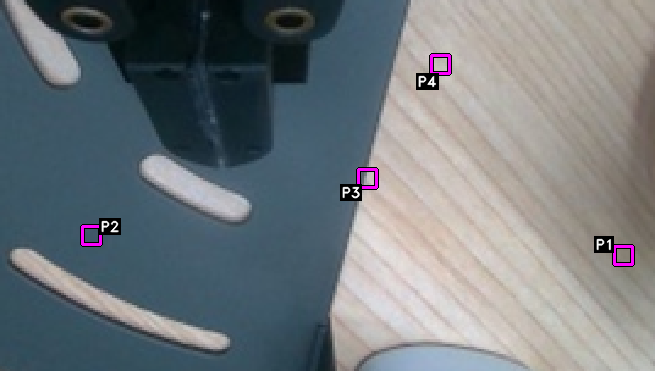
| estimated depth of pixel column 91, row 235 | 12.9 cm |
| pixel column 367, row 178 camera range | 12.8 cm |
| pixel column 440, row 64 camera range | 11.5 cm |
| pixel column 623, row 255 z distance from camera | 14.4 cm |
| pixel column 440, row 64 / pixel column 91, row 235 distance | 8.3 cm |
